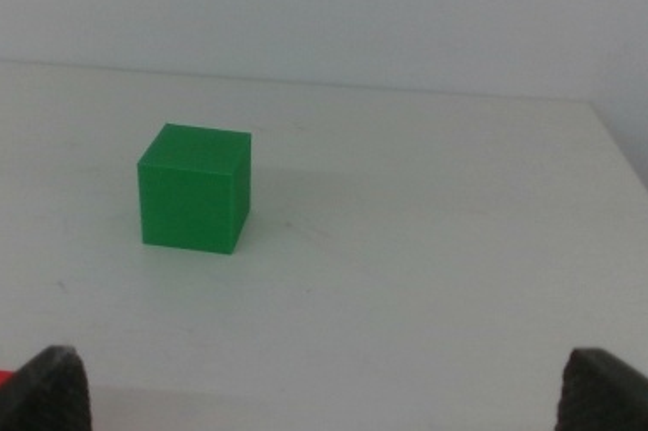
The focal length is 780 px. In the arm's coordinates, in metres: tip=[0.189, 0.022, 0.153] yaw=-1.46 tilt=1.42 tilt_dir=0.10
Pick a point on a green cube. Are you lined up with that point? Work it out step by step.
Green cube: pixel (195, 184)
Going straight down, the gripper lands: below the image
Offset right in the image ≈ -0.047 m
Offset up in the image ≈ 0.259 m
Image right, in the arm's axes = (cos(yaw), sin(yaw)) = (cos(-1.46), sin(-1.46)) = (0.111, -0.994)
Image up, in the arm's axes = (-sin(yaw), cos(yaw)) = (0.994, 0.111)
Move = offset right * image right + offset up * image up = -0.047 * (0.111, -0.994) + 0.259 * (0.994, 0.111) = (0.252, 0.075) m
New position = tip + move = (0.189, 0.022) + (0.252, 0.075) = (0.441, 0.097) m
Length of the move = sqrt(0.252^2 + 0.075^2) = 0.263 m
Lined up (within 0.02 m)? 0.263 >= 0.02, so no
